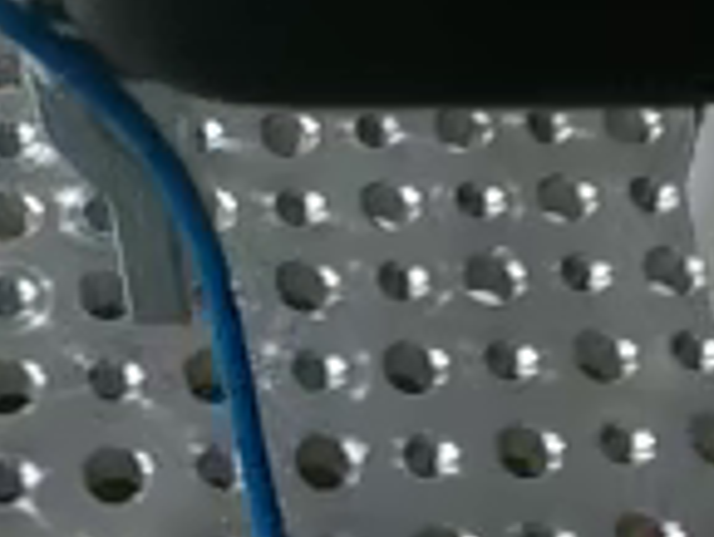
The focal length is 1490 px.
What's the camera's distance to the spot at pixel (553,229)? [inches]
Maybe 9.0 in.

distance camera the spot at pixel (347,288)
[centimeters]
Estimated at 21.8 cm.

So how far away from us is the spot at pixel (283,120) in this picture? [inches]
The depth is 9.2 in.

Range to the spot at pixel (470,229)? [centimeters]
Estimated at 22.7 cm.

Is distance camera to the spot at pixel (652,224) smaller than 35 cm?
Yep.

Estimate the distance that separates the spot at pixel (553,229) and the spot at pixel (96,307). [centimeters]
It's about 7.0 cm.

